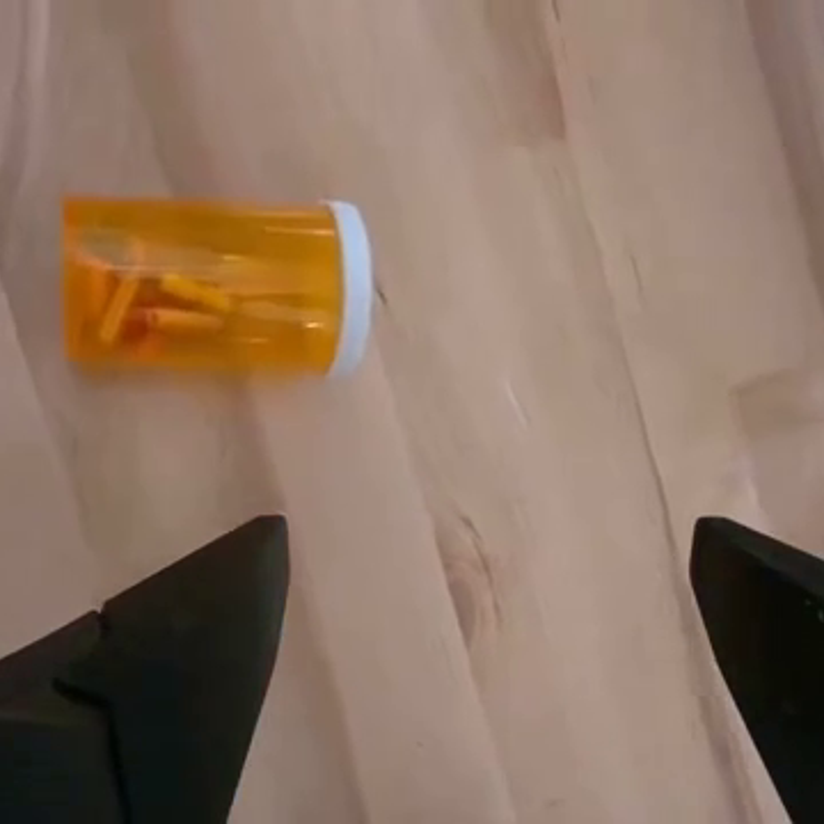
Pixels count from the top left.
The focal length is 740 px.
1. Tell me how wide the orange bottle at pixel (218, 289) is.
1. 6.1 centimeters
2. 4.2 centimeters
2
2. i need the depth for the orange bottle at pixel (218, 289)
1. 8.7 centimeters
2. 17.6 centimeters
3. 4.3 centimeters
2
